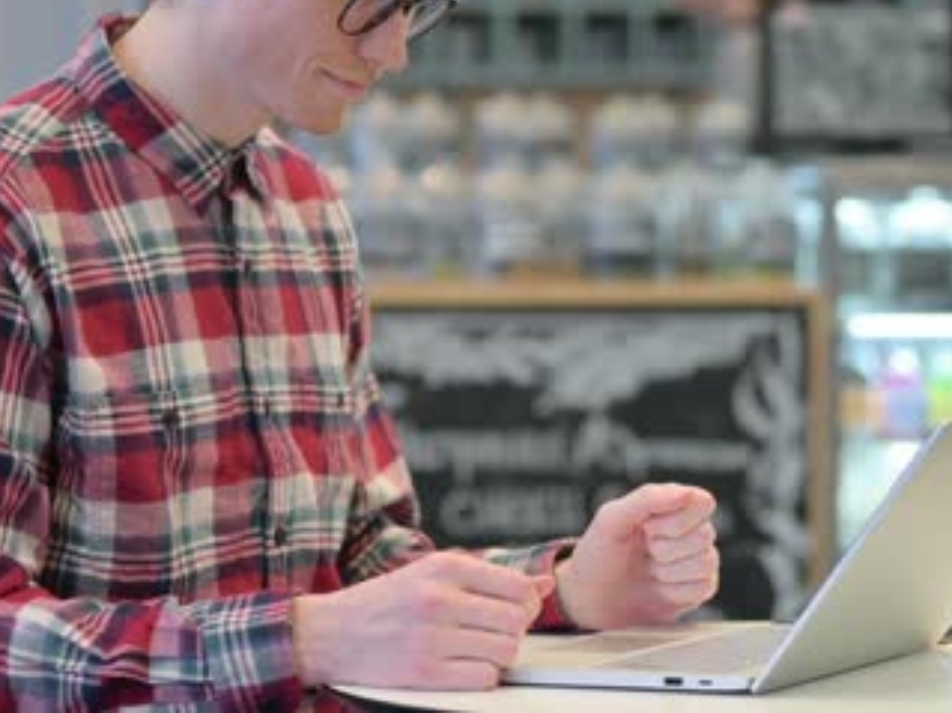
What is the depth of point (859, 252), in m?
6.137
